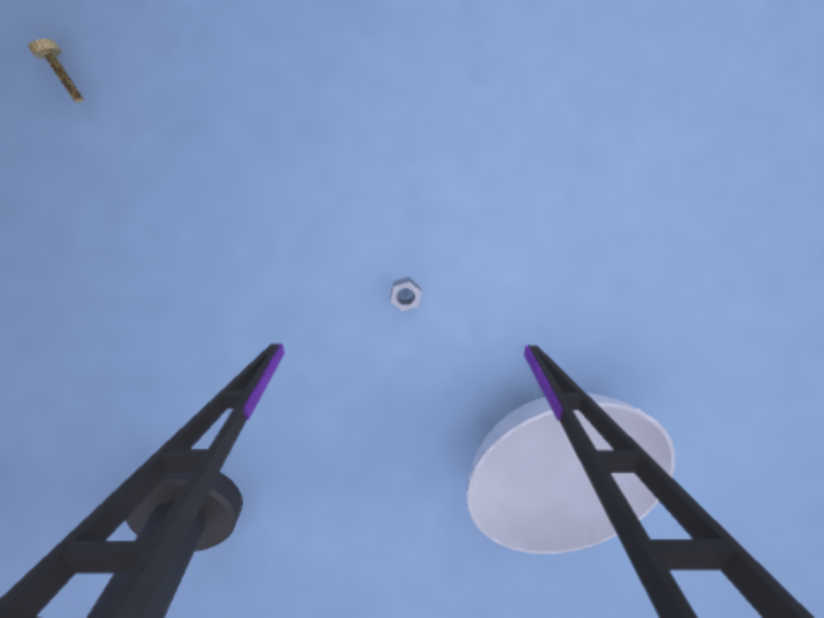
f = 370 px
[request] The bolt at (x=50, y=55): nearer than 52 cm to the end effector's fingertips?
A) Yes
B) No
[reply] A
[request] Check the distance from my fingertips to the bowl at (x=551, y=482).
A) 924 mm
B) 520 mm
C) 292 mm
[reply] C
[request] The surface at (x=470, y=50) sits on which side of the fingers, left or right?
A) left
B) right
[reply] B
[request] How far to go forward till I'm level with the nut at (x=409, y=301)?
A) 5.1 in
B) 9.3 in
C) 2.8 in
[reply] A
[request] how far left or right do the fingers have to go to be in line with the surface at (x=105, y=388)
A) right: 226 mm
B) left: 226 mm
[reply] B
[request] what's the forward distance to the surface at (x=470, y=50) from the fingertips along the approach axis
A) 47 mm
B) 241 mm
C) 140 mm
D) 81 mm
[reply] C
